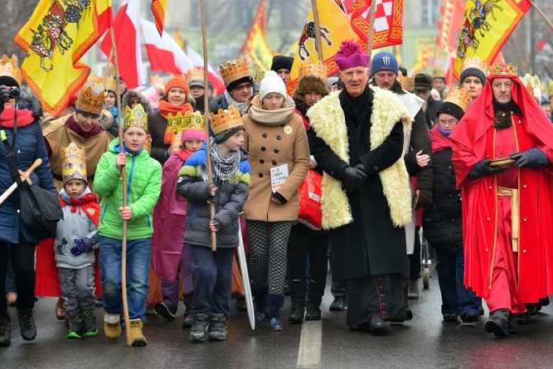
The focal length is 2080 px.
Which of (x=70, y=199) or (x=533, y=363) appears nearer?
(x=533, y=363)

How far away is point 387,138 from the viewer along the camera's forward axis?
16.0m

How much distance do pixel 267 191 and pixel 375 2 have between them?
121 inches

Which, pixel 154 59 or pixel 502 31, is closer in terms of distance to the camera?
pixel 502 31

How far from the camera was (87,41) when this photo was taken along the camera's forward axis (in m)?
17.5

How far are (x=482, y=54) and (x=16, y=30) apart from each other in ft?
121

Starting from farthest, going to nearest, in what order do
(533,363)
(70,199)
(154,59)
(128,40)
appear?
1. (154,59)
2. (128,40)
3. (70,199)
4. (533,363)

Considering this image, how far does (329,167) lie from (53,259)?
8.15ft

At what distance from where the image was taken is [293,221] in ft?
55.0

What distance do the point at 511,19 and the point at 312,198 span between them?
22.1ft

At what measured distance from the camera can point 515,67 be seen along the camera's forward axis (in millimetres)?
16404

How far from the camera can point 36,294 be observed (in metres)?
16.4

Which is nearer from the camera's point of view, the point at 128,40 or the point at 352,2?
the point at 352,2

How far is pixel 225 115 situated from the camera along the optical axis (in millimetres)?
15725

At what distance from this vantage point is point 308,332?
52.6ft

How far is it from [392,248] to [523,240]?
1014 mm

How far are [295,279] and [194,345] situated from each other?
190cm

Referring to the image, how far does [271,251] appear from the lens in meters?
16.4

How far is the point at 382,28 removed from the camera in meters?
21.0

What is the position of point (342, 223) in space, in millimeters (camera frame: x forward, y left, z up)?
(16147, -514, -302)

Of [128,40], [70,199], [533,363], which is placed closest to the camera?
[533,363]

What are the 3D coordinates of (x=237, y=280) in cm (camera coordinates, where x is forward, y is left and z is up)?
(1833, 34, -85)

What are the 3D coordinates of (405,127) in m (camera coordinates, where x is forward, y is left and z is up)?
(16.85, -1.05, 0.46)
